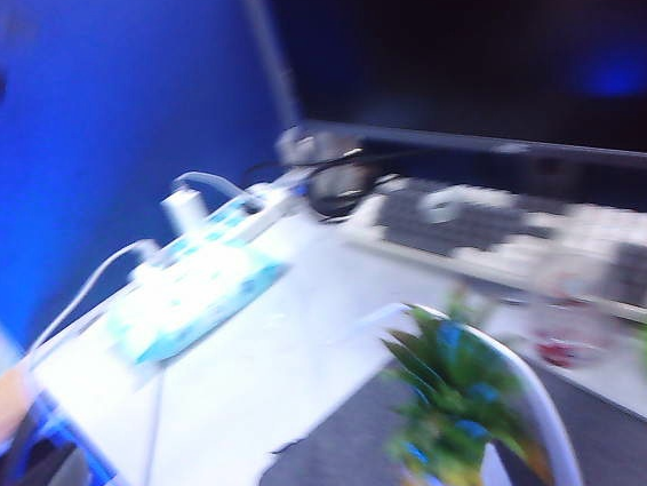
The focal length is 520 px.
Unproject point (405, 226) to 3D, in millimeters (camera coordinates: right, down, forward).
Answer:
(114, -22, 724)

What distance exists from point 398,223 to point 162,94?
0.423 meters

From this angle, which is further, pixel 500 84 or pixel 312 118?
pixel 312 118

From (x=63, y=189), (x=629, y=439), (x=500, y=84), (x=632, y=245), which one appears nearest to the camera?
(x=629, y=439)

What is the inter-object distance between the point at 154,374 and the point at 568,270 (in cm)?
51.4

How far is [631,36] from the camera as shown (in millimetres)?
413

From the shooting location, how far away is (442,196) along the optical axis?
28.04 inches

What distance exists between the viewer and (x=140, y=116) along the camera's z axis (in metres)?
0.808

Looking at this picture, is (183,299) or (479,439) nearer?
(479,439)

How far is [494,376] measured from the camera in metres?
0.302

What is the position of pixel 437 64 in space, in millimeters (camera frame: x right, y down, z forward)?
(119, -187, 545)

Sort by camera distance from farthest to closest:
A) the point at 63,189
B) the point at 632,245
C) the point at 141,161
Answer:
the point at 141,161 > the point at 63,189 > the point at 632,245

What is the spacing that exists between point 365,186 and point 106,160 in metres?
0.394

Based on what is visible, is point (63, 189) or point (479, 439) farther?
point (63, 189)

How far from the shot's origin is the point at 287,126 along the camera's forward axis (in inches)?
40.75

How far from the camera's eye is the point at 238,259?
75.2 cm

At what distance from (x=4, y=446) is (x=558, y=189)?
1.066m

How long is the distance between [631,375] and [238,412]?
0.406 m

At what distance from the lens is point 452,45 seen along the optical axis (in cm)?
52.1

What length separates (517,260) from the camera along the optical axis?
0.609m

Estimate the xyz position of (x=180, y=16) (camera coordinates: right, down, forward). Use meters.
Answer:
(-0.222, -0.351, 0.817)

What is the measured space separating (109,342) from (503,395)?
23.86 inches

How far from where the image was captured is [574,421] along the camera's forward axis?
45.4 centimetres
